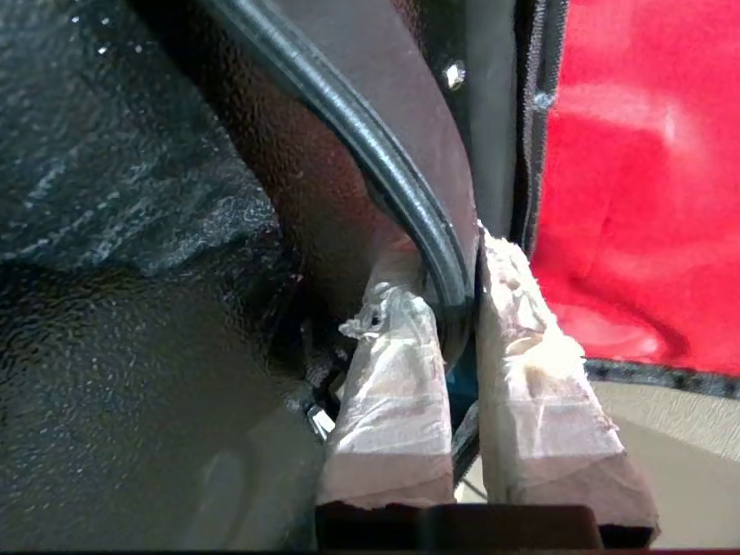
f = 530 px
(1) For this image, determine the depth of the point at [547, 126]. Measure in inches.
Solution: Approx. 6.7in
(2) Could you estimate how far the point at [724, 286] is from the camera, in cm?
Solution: Approx. 19.1cm
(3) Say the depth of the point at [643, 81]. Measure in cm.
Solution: Approx. 15.7cm
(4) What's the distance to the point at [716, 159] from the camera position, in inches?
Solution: Approx. 6.5in
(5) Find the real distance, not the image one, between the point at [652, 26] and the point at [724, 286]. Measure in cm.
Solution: Approx. 10.4cm
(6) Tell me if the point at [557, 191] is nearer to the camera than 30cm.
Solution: Yes
